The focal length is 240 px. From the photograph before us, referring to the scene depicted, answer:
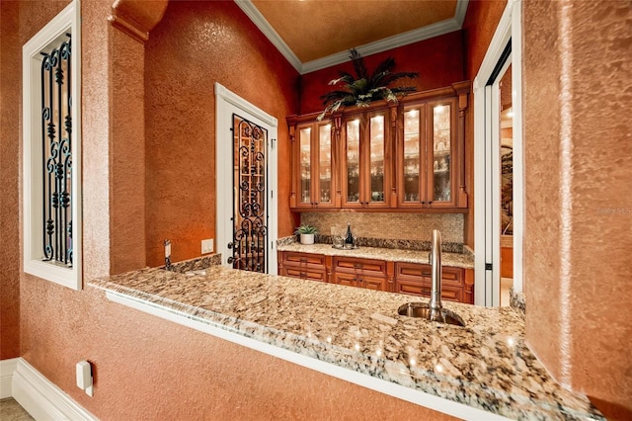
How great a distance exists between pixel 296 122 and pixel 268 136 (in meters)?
0.60

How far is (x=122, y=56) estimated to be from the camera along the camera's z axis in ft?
4.28

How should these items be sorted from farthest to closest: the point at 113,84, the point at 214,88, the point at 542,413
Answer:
the point at 214,88
the point at 113,84
the point at 542,413

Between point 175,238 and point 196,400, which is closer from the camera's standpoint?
point 196,400

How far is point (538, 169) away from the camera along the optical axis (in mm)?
533

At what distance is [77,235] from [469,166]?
10.1ft

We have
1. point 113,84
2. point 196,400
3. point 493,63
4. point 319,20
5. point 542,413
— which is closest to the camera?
point 542,413

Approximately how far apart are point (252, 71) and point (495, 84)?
229 centimetres

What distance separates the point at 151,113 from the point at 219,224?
98 cm

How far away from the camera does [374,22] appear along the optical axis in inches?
109

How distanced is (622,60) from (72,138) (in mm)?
2282

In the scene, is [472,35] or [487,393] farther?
[472,35]

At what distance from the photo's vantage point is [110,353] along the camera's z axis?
1273 millimetres

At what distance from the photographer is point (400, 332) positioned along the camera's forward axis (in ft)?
2.13

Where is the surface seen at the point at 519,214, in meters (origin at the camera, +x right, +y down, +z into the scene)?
(0.98, 0.02, 1.16)

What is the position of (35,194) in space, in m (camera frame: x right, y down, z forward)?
(-2.09, -0.12, 1.79)

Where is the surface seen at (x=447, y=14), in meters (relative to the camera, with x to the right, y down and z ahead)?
(1.46, -2.18, 2.67)

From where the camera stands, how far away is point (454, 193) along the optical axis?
253cm

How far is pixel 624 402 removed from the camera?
42 centimetres

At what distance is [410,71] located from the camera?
3062 millimetres

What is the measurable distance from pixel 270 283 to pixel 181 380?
0.52m

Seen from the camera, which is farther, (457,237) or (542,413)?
(457,237)

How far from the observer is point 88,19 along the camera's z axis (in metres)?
1.35
